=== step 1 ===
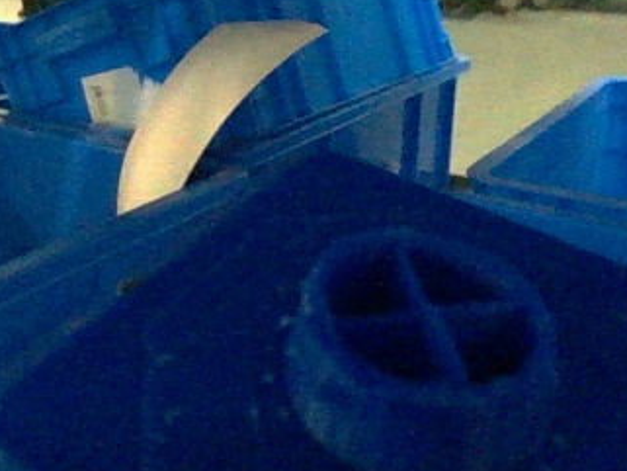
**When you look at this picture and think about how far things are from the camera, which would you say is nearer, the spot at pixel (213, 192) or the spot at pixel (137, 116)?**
spot at pixel (213, 192)

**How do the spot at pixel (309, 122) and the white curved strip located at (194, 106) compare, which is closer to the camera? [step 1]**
white curved strip located at (194, 106)

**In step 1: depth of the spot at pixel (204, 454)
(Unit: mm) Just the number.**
75

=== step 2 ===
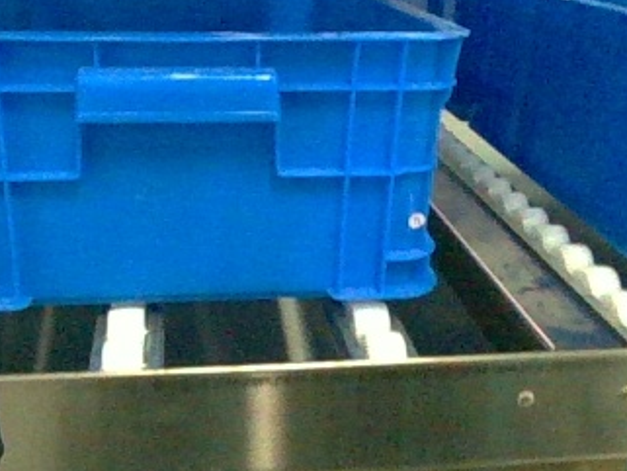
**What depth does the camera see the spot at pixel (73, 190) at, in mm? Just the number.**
437

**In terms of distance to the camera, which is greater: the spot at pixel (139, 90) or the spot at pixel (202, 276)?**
spot at pixel (202, 276)

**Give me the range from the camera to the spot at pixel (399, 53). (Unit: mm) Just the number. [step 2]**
435

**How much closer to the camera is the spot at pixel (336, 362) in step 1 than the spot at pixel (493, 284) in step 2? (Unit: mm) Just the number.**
416

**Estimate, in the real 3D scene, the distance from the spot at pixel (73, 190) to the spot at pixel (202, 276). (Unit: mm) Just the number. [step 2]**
93

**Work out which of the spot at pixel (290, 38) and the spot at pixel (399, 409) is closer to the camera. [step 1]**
spot at pixel (399, 409)

